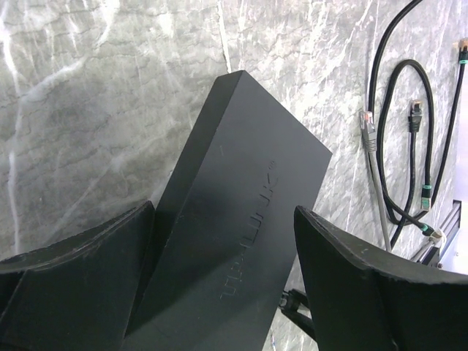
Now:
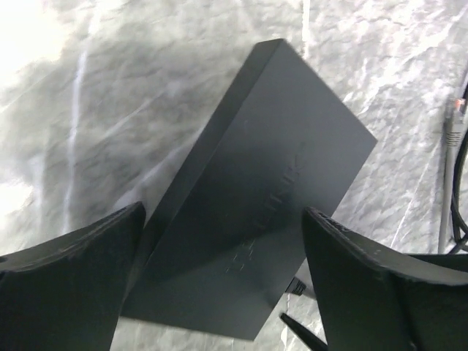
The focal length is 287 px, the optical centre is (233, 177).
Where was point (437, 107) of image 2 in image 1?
[352, 115]
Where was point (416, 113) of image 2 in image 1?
[338, 124]
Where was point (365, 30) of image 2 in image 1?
[281, 65]
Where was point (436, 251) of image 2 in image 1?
[381, 235]
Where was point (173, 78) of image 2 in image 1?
[115, 153]
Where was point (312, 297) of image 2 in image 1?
[289, 316]
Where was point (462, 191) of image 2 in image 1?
[387, 177]
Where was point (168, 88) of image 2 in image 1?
[112, 164]
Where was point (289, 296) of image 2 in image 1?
hidden
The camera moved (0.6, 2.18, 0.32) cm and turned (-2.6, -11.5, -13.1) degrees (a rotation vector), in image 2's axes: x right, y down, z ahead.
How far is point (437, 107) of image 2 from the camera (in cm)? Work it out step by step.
Match in image 1: (352, 115)
Lens distortion: small
With the camera's turn undone = (352, 115) rotated by (2.6, 11.5, 13.1) degrees = (443, 133)
Disparity in y = 133 - 107 = 26 px
Pixels from centre = 133 - 177 = -44 px
Depth = (focal length * move down - pixels from centre * move ahead) / disparity = (287 * 2.18 - (-44) * 0.32) / 26 = (625.66 - (-14.08)) / 26 = 639.74 / 26 = 24.6 cm
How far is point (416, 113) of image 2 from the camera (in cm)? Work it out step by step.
Match in image 1: (338, 124)
Lens distortion: small
With the camera's turn undone = (338, 124) rotated by (2.6, 11.5, 13.1) degrees = (423, 139)
Disparity in y = 139 - 113 = 26 px
Pixels from centre = 139 - 177 = -38 px
Depth = (focal length * move down - pixels from centre * move ahead) / disparity = (287 * 2.18 - (-38) * 0.32) / 26 = (625.66 - (-12.16)) / 26 = 637.82 / 26 = 24.5 cm
